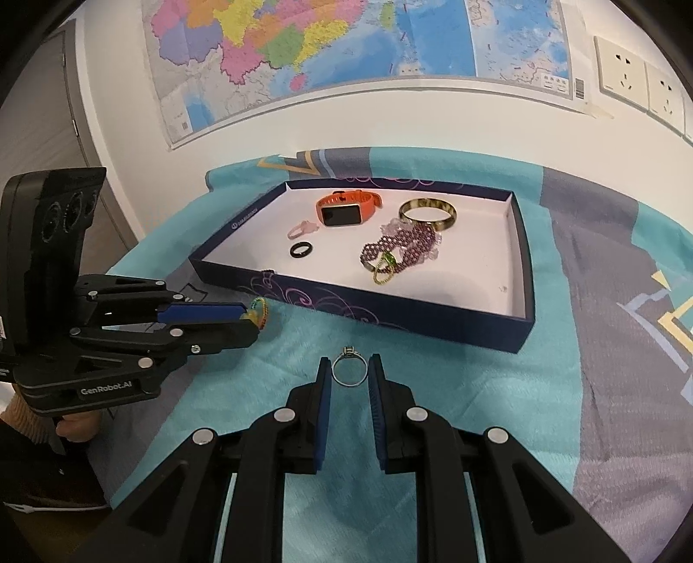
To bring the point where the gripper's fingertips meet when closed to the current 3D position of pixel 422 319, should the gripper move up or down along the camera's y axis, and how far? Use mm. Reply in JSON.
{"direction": "up", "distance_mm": 25}

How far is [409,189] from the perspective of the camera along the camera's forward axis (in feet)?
0.925

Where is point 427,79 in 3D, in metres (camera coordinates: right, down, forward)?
(0.106, -0.294, 0.252)

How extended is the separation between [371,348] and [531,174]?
313mm

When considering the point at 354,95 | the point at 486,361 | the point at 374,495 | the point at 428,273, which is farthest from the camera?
the point at 354,95

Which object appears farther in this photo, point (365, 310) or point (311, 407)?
point (365, 310)

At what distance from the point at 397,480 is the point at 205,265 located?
231 mm

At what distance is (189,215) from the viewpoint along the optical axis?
1.429ft

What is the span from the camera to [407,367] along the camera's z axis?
0.495ft

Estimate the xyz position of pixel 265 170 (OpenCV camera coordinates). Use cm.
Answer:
(-16.3, -25.4, 46.0)

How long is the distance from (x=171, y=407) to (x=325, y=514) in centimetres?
13.2

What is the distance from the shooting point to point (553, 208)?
0.264 metres

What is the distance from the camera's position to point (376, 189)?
0.976ft

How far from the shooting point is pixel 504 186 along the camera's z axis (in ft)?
0.943

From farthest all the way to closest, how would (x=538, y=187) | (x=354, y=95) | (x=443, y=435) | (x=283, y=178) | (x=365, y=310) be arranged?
(x=283, y=178)
(x=354, y=95)
(x=538, y=187)
(x=365, y=310)
(x=443, y=435)

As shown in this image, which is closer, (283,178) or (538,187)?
(538,187)

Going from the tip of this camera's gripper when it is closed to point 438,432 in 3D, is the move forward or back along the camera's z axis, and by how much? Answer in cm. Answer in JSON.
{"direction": "back", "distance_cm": 6.1}

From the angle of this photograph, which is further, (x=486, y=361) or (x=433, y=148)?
(x=433, y=148)

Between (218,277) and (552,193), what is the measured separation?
0.413 metres

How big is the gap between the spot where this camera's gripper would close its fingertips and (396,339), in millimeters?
49

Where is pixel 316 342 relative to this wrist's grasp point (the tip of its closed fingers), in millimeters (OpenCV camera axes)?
(-22, -8, 47)

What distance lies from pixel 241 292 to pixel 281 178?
1.058 ft

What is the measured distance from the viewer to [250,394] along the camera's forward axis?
6.07 inches

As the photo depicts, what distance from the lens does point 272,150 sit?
44.6 centimetres

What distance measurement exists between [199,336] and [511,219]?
0.932 ft

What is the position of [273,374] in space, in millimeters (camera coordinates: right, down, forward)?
(-48, 48, 163)

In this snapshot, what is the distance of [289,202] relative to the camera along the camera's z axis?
341mm
